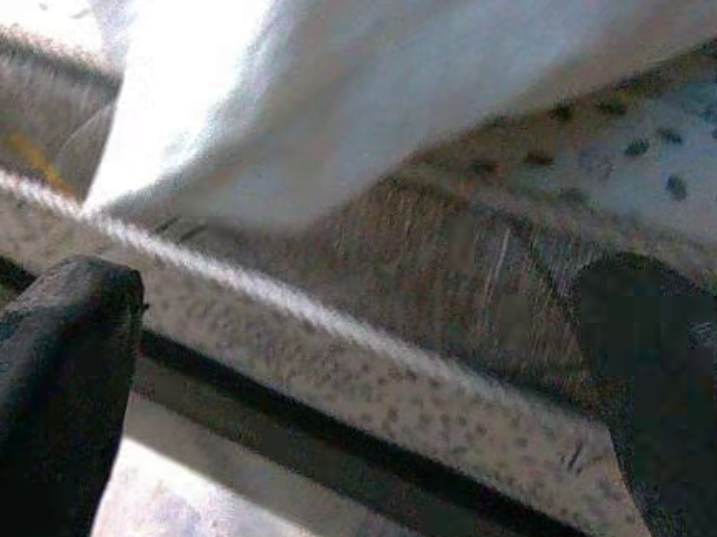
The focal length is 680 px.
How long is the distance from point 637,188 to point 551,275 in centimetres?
2.9

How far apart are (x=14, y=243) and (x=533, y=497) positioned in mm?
273

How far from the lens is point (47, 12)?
0.769 feet

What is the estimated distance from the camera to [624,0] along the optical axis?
9.9cm

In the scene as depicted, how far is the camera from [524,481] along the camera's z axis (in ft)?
0.92

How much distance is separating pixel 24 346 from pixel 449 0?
0.222ft

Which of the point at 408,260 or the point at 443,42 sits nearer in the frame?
the point at 443,42

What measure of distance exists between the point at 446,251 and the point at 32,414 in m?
0.14

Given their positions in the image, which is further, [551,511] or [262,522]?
[262,522]

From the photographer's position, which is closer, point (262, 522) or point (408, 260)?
point (408, 260)

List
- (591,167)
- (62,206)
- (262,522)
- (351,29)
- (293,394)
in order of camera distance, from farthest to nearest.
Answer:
(262,522) → (293,394) → (62,206) → (591,167) → (351,29)

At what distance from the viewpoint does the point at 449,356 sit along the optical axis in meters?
0.22

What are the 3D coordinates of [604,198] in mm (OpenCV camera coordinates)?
(59, -17, 167)

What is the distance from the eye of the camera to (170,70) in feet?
0.30

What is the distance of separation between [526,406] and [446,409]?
0.05 meters

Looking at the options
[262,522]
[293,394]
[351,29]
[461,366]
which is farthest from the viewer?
[262,522]

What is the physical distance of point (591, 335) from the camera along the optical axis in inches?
4.10

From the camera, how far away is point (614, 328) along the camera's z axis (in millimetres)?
96

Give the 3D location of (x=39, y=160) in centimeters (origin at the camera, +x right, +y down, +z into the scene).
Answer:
(-12.3, -4.2, 25.5)

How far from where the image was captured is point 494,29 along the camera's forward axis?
9.4 centimetres

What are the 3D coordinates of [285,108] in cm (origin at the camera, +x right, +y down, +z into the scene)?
(-0.9, -2.1, 8.6)

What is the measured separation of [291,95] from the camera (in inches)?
3.36
